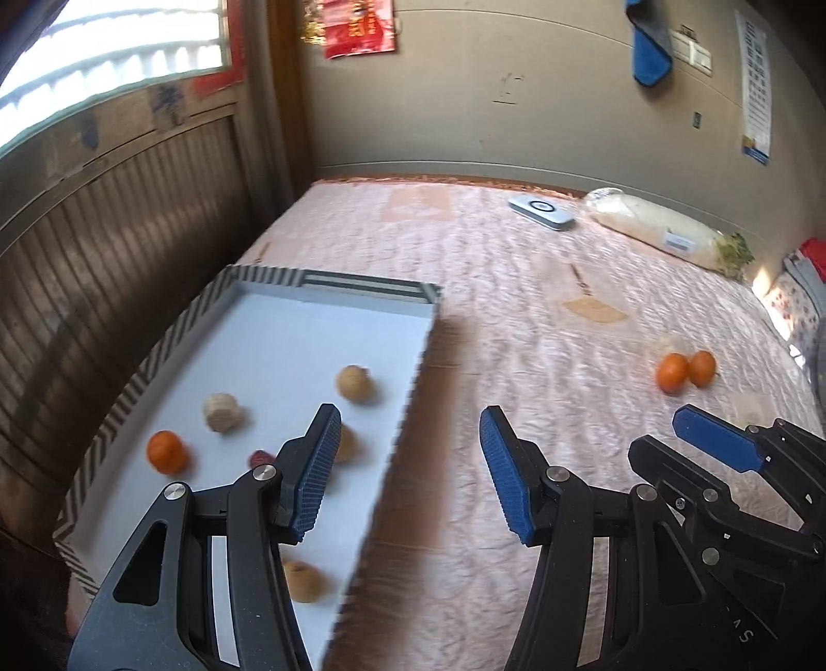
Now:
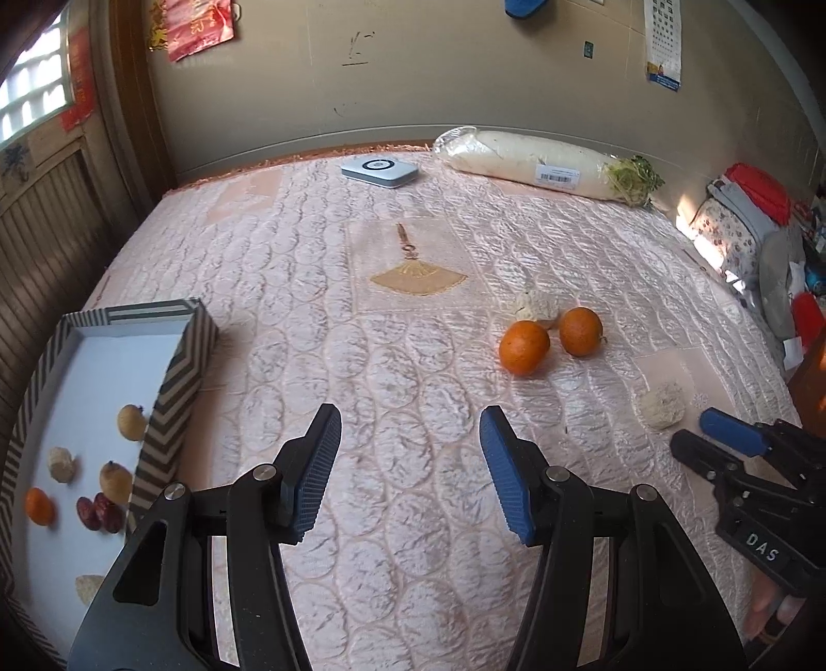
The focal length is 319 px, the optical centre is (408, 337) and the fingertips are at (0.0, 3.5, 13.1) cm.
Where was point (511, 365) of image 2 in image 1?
[664, 383]
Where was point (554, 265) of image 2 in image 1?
[679, 318]
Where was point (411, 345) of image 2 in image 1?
[600, 359]
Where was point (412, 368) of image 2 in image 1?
[603, 375]
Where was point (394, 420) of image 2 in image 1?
[596, 410]
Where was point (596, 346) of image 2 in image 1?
[710, 380]
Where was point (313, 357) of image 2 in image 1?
[531, 356]
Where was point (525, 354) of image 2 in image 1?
[677, 375]
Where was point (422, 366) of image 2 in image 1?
[609, 375]
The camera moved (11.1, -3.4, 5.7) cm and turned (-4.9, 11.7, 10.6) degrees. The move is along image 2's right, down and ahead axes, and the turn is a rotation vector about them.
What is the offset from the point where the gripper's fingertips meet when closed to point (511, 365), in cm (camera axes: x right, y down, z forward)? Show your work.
In image 1: (664, 383)
Lens distortion: too large to triangulate
Depth by eye ~ 18.1 cm
Right of the camera ~ 6.1 cm
Down from the camera ~ 1.7 cm
Offset = (right, down, depth) - fingertips = (6.1, 1.7, 18.1) - (0.0, 3.5, 13.1) = (6.1, -1.8, 5.0) cm
Between the fingers? no
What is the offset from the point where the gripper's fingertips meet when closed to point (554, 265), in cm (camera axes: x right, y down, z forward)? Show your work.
In image 1: (679, 318)
Lens distortion: too large to triangulate
Depth by eye ~ 26.6 cm
Right of the camera ~ 13.5 cm
Down from the camera ~ -6.6 cm
Offset = (right, down, depth) - fingertips = (13.5, -6.6, 26.6) - (0.0, 3.5, 13.1) = (13.5, -10.1, 13.5) cm
Between the fingers? no
